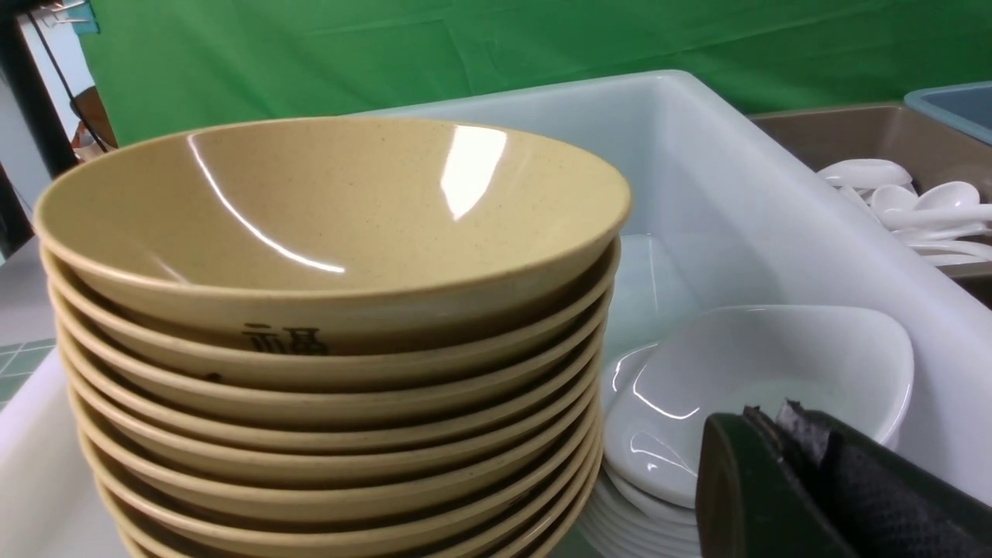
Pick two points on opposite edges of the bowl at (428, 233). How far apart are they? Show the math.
True size ≈ 17.7 cm
Edges: (39, 235), (614, 235)
Apparent size = 614 - 39 = 575 px
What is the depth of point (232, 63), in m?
0.607
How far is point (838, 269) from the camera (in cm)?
33.3
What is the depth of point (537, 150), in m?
0.332
